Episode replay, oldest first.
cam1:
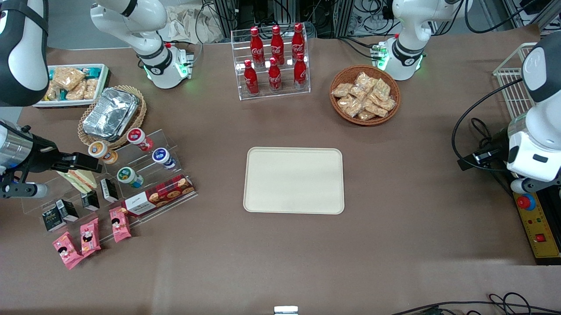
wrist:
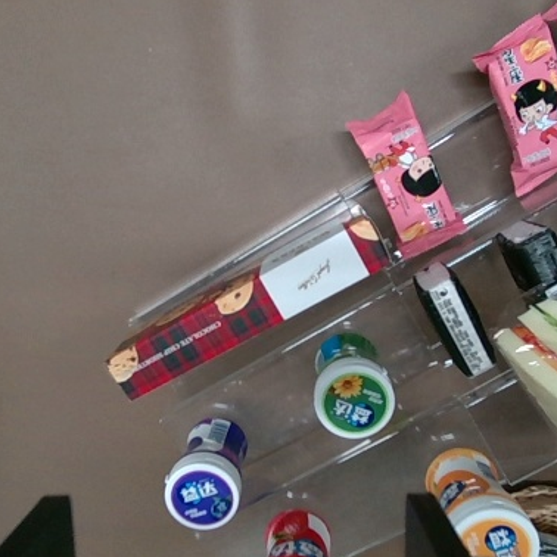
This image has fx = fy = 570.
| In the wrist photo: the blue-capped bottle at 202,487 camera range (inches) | 16.0 |
